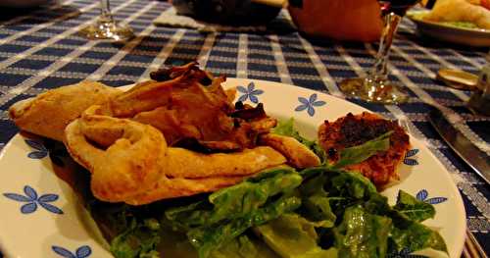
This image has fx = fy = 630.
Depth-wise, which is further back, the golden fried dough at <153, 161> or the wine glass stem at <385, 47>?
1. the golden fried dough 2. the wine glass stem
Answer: 2
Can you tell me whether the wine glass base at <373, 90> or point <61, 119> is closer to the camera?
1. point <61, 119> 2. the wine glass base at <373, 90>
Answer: 1
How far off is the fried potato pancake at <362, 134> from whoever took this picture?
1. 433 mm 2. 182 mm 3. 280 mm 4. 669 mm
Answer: 1
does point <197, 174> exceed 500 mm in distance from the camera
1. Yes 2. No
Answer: 2
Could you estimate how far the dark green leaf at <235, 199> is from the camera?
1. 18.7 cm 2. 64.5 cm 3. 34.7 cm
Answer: 3
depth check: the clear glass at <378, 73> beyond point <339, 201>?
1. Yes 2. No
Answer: 1
